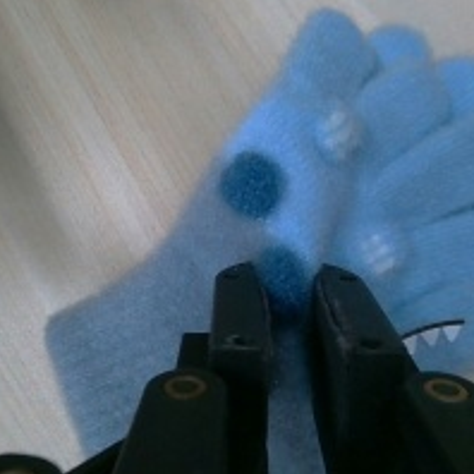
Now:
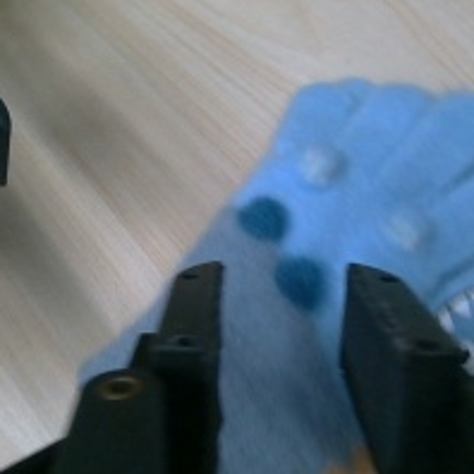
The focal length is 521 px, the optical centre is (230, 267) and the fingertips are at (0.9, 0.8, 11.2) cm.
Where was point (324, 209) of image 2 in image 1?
[325, 191]
